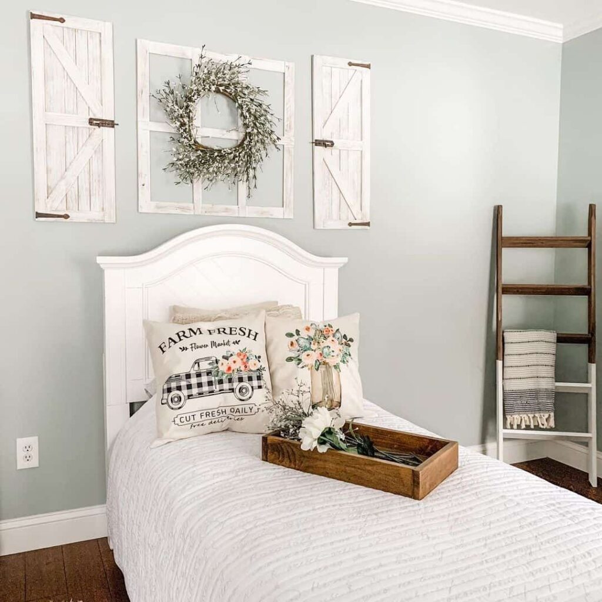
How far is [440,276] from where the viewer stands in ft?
11.2

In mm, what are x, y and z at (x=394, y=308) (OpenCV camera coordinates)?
(511, 43, 3291)

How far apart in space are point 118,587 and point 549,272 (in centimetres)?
296

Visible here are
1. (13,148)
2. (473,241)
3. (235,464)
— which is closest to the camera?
(235,464)

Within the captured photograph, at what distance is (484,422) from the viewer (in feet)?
11.9

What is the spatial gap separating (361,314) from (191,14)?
1664 mm

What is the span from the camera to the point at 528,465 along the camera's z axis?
146 inches

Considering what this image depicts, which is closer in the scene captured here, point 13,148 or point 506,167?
point 13,148

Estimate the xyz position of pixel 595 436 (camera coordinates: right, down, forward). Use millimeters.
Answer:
(1658, 764, 3385)

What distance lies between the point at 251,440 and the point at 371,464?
552mm

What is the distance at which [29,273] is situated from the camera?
252 cm

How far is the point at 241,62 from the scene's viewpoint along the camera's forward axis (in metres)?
2.82

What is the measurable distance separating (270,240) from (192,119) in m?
0.65

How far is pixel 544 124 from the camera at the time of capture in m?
3.67

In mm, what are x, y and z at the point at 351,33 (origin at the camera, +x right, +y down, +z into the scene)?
(257, -1372, 3076)

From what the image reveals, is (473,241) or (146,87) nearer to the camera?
(146,87)

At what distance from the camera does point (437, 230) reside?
3381mm

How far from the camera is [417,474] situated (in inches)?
62.7

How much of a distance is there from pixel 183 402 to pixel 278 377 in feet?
1.32

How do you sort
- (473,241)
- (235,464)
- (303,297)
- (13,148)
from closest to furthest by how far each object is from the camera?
1. (235,464)
2. (13,148)
3. (303,297)
4. (473,241)

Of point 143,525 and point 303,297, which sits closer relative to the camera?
point 143,525

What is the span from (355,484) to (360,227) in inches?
67.5

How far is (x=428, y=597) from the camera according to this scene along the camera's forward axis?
1.17 meters
